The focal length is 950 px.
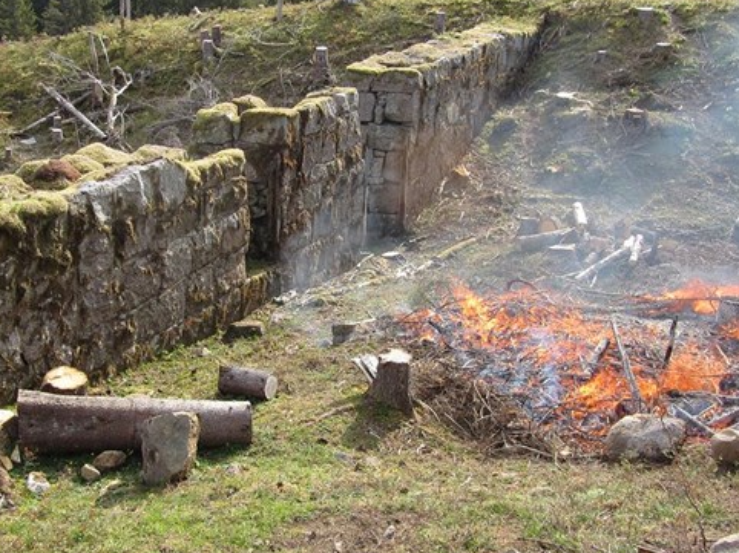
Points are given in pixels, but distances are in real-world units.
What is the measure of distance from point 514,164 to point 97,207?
10.6 m

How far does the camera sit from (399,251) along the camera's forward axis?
49.5ft

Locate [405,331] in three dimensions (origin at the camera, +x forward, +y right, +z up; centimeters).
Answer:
(1090, 41, -64)

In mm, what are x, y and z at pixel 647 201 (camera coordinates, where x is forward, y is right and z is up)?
(16136, 4613, 1245)

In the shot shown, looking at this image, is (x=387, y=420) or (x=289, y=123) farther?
(x=289, y=123)

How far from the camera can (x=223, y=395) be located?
9348 millimetres

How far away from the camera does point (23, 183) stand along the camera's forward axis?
9.16m

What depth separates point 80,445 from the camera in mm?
7760

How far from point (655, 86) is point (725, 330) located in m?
9.92

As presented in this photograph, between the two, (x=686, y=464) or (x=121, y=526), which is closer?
(x=121, y=526)

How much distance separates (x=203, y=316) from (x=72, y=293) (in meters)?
2.30

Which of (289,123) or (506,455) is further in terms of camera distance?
(289,123)

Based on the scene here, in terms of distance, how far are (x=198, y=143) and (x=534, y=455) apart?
19.9 ft

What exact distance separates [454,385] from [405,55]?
29.9 ft

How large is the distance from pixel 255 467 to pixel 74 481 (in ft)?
4.81

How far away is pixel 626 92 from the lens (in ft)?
63.3

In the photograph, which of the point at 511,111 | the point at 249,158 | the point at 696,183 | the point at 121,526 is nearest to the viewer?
the point at 121,526

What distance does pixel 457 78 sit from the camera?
57.4 ft

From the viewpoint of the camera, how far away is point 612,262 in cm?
1326

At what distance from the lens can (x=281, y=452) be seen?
8166mm

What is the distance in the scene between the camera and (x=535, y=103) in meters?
19.8

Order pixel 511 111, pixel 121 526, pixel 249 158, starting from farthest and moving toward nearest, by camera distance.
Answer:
pixel 511 111 → pixel 249 158 → pixel 121 526

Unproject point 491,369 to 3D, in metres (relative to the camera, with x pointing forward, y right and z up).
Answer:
(9.54, 1.21, -0.94)
